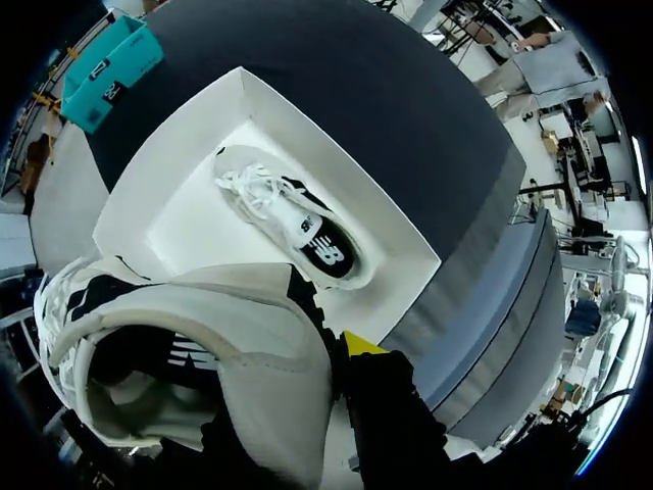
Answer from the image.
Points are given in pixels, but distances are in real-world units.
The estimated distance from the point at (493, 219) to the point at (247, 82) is 62 cm.
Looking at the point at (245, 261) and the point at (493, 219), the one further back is the point at (493, 219).
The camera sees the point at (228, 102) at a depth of 24 cm.
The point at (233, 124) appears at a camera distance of 30 cm.
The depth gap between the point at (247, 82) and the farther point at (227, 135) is 10 cm.
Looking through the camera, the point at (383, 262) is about 38 cm away.
